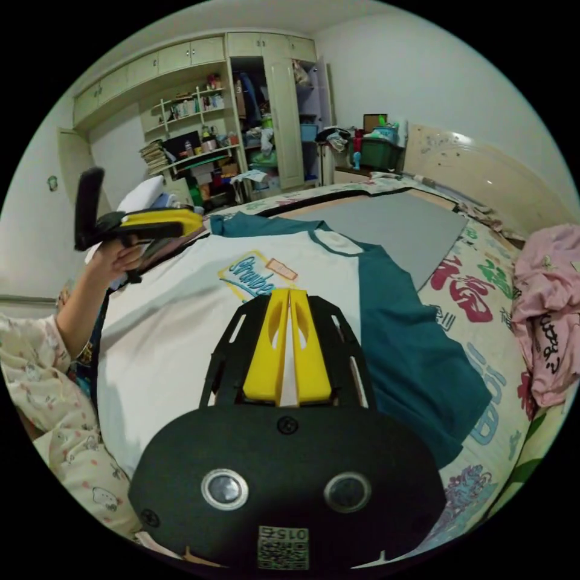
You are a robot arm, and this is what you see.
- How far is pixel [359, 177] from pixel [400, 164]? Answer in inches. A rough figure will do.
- About 42 inches.
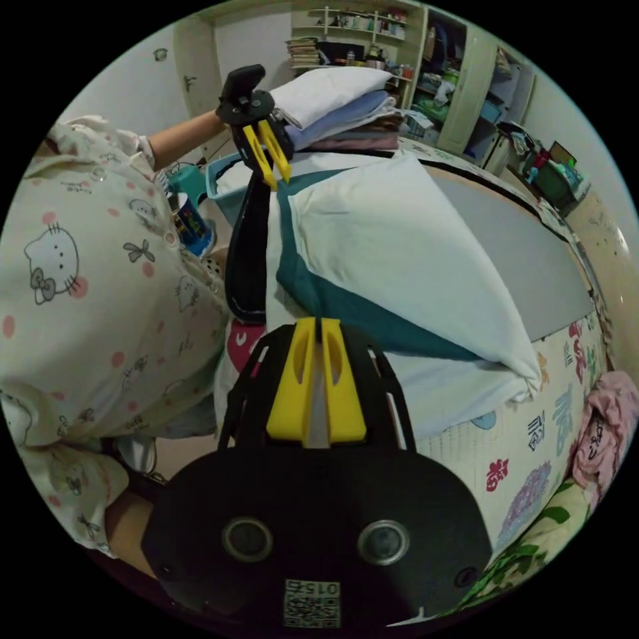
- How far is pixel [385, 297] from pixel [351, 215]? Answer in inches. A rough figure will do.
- About 10 inches.
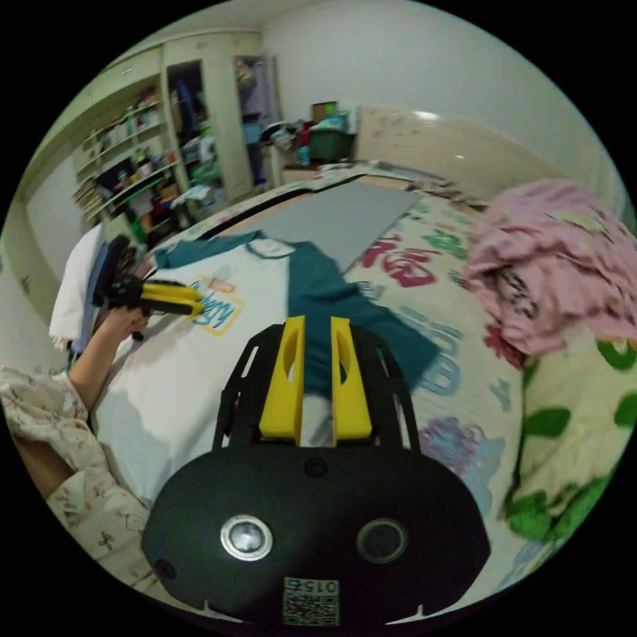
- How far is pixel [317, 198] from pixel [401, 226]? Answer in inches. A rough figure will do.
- About 28 inches.
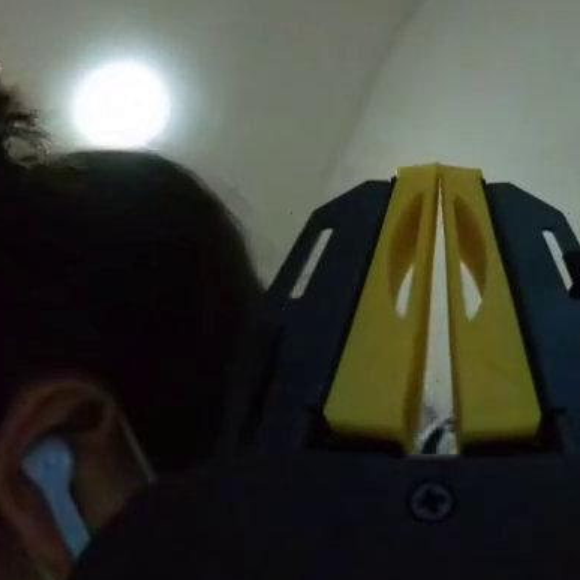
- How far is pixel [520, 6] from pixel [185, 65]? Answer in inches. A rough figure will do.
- About 119 inches.
